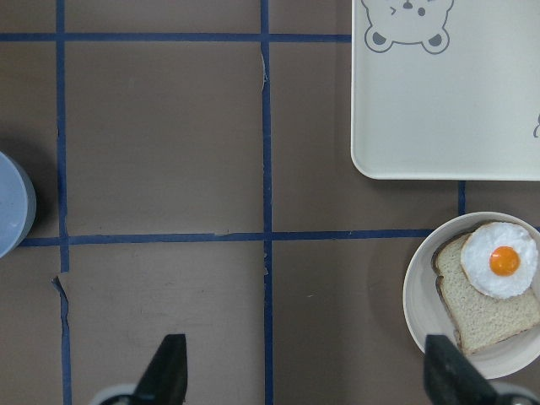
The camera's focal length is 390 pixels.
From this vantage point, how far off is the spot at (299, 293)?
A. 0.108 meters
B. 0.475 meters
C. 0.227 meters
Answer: B
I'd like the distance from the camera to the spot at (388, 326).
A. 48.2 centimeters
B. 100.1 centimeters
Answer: A
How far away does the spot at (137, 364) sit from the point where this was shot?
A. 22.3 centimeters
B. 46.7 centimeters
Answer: B
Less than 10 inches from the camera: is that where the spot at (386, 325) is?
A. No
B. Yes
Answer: A
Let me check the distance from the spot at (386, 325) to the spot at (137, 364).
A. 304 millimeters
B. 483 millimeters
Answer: A
